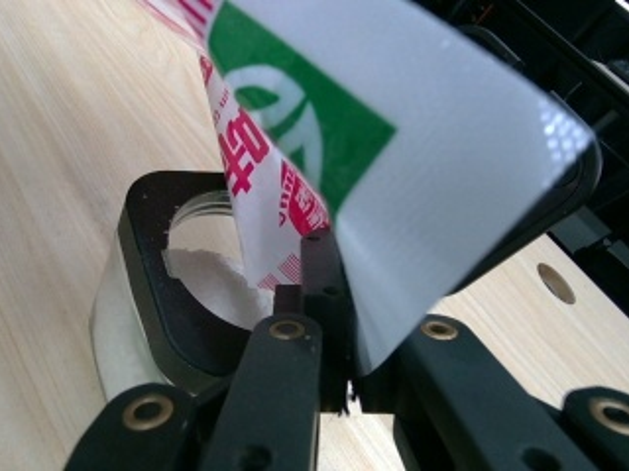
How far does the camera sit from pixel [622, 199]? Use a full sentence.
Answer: The estimated depth of pixel [622, 199] from the camera is 1595 millimeters.
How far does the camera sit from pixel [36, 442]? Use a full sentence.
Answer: The estimated depth of pixel [36, 442] from the camera is 145 millimeters.
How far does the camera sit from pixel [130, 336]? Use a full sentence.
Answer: The estimated depth of pixel [130, 336] from the camera is 131 millimeters.
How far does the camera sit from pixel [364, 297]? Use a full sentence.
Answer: The estimated depth of pixel [364, 297] from the camera is 76 millimeters.
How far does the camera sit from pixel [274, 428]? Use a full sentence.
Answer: The estimated depth of pixel [274, 428] from the camera is 53 millimeters.
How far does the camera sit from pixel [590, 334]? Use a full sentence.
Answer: The estimated depth of pixel [590, 334] from the camera is 411 millimeters.
